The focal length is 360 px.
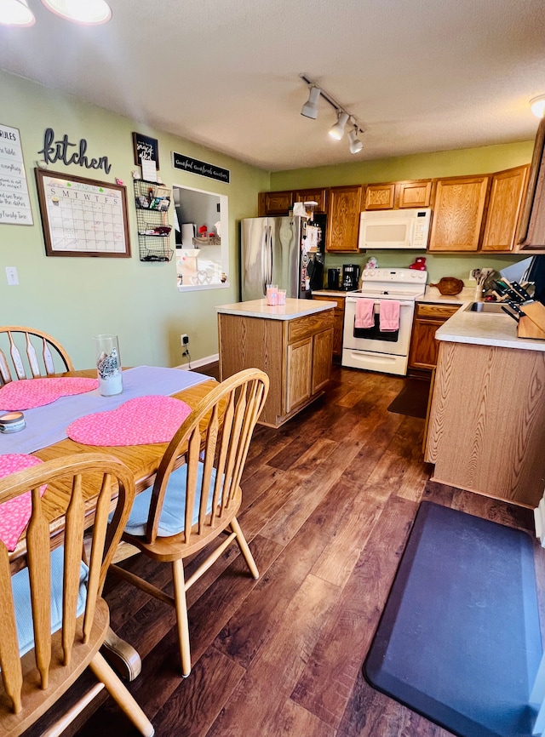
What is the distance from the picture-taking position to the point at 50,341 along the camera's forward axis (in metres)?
1.76

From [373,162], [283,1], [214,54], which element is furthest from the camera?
[373,162]

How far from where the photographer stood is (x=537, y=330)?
1.87m

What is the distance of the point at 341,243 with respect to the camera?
453 cm

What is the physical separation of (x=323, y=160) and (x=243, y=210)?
1139 millimetres

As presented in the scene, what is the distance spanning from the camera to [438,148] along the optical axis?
12.6 feet

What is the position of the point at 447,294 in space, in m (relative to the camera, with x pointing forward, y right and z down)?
(4.07, 1.96, -0.82)

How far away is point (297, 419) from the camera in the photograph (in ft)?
9.75

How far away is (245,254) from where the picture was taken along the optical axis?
4617 mm

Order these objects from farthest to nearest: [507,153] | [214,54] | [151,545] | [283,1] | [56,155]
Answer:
1. [507,153]
2. [56,155]
3. [214,54]
4. [283,1]
5. [151,545]

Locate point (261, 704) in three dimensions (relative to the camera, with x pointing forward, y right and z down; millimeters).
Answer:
(1075, -31, 991)

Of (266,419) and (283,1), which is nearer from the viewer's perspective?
(283,1)

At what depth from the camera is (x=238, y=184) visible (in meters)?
4.54

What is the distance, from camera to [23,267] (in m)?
2.61

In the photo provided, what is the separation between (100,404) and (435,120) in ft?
11.3

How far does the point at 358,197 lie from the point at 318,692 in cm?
446

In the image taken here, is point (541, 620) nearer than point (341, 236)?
Yes

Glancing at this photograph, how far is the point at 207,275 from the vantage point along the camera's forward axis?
4.66 meters

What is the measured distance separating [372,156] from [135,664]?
4765 millimetres

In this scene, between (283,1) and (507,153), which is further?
(507,153)

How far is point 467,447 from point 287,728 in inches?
62.7

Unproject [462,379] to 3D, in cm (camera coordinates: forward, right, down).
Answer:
(201, 105, 6)

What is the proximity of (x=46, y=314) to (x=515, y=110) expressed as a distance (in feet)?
12.9
